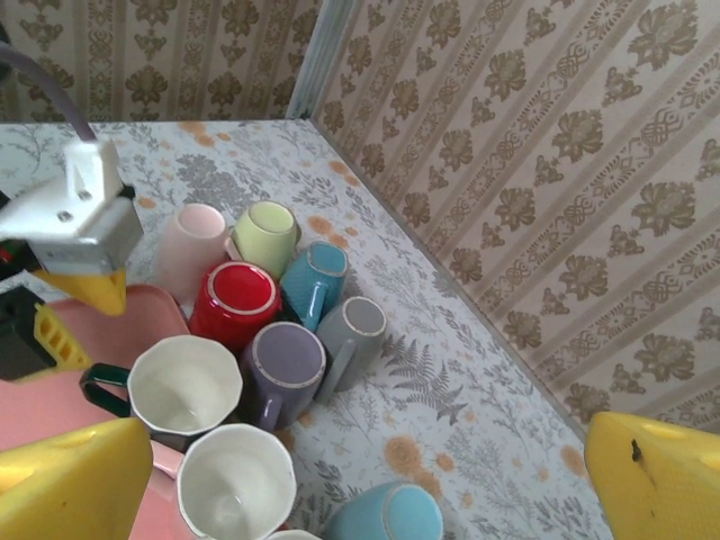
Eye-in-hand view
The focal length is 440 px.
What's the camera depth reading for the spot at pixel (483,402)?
601 mm.
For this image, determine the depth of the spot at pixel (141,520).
362 mm.
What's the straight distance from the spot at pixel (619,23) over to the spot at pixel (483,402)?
505 mm.
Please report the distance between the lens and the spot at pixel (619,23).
521 mm.
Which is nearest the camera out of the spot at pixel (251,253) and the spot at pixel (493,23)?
The spot at pixel (251,253).
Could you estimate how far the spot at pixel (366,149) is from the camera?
871 mm.
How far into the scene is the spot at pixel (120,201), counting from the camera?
244 mm.
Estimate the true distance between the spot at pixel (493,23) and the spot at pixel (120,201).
597 mm.
